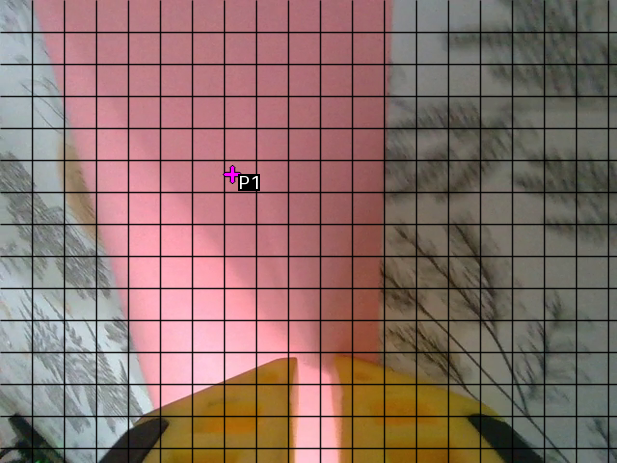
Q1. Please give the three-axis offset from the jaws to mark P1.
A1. left: 1.9 centimeters; up: 4.7 centimeters; forward: 1.4 centimeters

